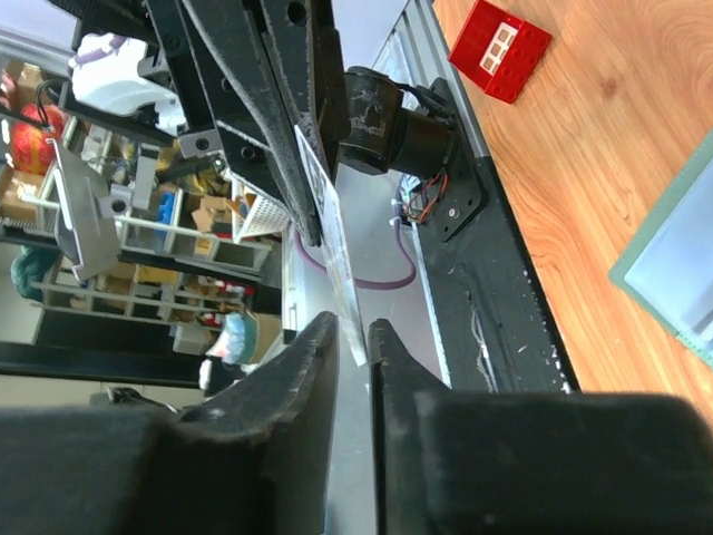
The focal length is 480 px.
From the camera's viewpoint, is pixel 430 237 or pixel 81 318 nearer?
pixel 430 237

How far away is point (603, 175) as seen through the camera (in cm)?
32.4

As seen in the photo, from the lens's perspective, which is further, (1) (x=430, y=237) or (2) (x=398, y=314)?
(2) (x=398, y=314)

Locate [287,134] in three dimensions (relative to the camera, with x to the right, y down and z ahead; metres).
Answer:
(-0.023, -0.045, 0.163)

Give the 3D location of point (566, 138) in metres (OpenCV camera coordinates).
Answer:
(0.163, -0.099, 0.362)

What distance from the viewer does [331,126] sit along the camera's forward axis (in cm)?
21.7

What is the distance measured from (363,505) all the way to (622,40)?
506 millimetres

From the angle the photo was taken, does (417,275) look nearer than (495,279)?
No

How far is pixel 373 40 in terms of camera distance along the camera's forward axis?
0.723 m

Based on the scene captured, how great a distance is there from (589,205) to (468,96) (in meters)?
0.221

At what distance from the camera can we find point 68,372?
13.018 ft

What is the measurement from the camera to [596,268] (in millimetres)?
316

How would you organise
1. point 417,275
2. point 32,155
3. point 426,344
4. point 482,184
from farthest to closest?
point 32,155 → point 417,275 → point 426,344 → point 482,184

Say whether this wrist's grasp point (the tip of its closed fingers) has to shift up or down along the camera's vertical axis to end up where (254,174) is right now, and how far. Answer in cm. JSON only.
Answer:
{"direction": "up", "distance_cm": 5.7}

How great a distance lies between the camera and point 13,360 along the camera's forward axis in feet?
12.641

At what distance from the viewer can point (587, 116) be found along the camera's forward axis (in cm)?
34.6

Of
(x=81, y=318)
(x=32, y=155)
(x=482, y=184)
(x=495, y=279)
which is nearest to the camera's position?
(x=495, y=279)

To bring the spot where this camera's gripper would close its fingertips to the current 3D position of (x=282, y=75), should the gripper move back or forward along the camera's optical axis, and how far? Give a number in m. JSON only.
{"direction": "forward", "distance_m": 0.019}

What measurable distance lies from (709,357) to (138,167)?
847 mm

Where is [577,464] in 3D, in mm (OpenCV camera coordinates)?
(15, 13, 31)

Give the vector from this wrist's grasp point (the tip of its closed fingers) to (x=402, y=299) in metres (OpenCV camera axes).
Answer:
(0.054, 0.019, 0.388)

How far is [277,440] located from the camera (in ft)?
0.203

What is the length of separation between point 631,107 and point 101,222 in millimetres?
849

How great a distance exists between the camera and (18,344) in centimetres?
391.0

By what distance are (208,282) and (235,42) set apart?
506.1cm

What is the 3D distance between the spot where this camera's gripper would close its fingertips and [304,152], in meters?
0.059
